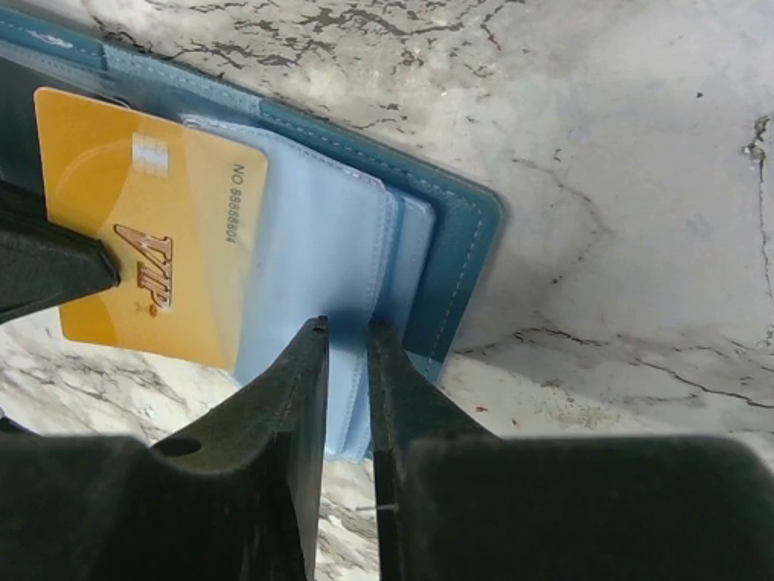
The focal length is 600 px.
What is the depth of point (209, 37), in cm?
13.2
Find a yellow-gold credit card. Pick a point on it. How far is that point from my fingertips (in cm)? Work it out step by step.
Where the fingertips would meet: pixel (351, 334), depth ≈ 14.9 cm
Yellow-gold credit card: pixel (165, 191), depth ≈ 14.5 cm
Ahead = object depth - fingertip depth = 14.5 - 14.9 = -0.4 cm
Right of the fingertips ≈ -4.5 cm
Down from the fingertips ≈ -3.5 cm
Straight-line distance = √(ahead² + right² + down²) = √((-0.4)² + (-4.5)² + (-3.5)²) = 5.7 cm
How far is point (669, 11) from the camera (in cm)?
8.8
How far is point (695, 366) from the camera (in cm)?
11.9
